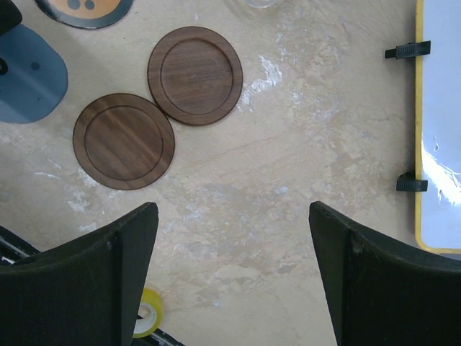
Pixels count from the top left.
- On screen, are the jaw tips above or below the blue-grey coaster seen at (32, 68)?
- Below
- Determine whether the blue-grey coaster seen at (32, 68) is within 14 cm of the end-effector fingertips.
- No
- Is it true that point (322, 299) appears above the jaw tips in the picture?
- No
